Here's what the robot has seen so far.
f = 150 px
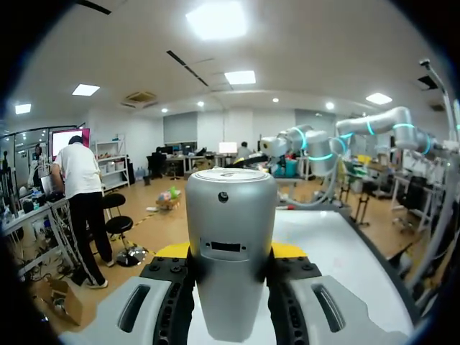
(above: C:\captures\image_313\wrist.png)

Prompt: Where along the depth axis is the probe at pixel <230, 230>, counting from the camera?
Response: The depth of the probe at pixel <230, 230> is 7 cm.

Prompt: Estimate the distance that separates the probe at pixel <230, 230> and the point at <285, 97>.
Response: The estimated distance from the point at <285, 97> to the probe at pixel <230, 230> is 457 cm.

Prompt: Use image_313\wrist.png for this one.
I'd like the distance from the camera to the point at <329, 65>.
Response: Along the camera's viewing axis, the point at <329, 65> is 176 cm out.

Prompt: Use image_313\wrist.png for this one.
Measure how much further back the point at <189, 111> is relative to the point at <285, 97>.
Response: The range offset of the point at <189, 111> beyond the point at <285, 97> is 132 cm.

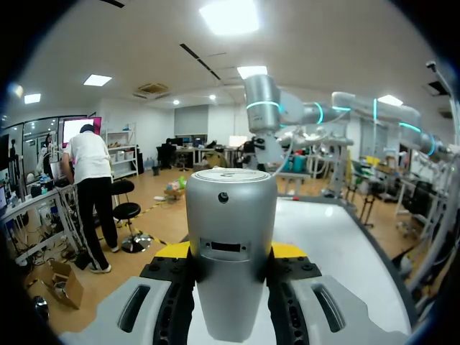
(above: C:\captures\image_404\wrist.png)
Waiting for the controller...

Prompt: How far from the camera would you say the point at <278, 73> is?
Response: The depth at the point at <278, 73> is 268 cm.

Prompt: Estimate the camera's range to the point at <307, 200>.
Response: The image puts the point at <307, 200> at a depth of 73 cm.

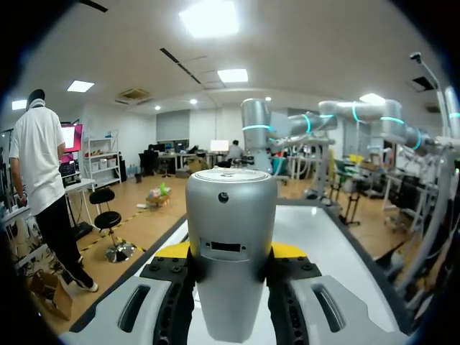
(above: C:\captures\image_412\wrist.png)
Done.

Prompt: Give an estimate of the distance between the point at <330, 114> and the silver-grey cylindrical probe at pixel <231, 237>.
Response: As the crow flies, the point at <330, 114> to the silver-grey cylindrical probe at pixel <231, 237> is 85 cm.

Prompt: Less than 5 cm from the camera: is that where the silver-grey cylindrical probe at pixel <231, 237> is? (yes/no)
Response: No

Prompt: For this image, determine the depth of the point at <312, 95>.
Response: The camera sees the point at <312, 95> at a depth of 339 cm.

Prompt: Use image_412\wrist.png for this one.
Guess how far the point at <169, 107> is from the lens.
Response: The distance from the camera to the point at <169, 107> is 459 cm.

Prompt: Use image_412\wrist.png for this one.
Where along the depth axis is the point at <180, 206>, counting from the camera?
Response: In camera coordinates, the point at <180, 206> has a depth of 260 cm.

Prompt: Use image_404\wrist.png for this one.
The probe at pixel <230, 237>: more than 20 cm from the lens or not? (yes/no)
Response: No

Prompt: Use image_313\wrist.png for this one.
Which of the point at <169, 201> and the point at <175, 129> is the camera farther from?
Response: From the camera's viewpoint, the farther of the point at <169, 201> and the point at <175, 129> is the point at <175, 129>.

